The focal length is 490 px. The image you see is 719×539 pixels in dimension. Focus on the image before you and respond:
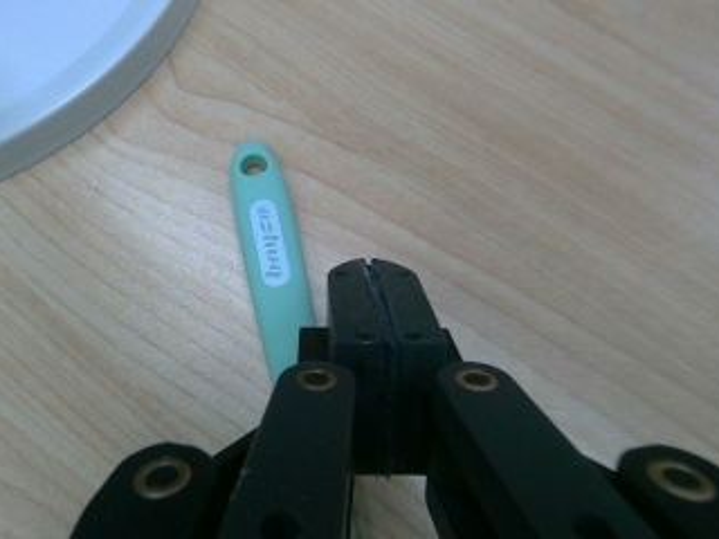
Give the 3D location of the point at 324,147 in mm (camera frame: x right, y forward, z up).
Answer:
(-10, 141, 35)

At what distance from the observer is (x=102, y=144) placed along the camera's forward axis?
13.7 cm

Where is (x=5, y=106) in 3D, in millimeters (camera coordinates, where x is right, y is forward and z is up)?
(-100, 131, 46)

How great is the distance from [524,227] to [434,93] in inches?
1.97

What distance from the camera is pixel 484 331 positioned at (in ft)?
0.404

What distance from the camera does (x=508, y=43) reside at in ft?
0.522

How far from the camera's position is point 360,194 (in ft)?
0.445

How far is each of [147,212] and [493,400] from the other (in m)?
0.104

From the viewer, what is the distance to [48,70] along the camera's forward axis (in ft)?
0.445

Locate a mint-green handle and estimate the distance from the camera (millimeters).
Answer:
[272, 241], 123 millimeters

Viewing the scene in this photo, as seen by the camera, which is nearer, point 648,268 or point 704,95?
point 648,268

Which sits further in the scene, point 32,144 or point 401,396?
point 32,144

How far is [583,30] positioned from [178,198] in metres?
0.139

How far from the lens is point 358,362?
77 millimetres

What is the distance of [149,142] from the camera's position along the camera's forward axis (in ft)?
0.455

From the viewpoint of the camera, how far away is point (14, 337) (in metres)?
0.116

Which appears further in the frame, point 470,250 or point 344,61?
point 344,61
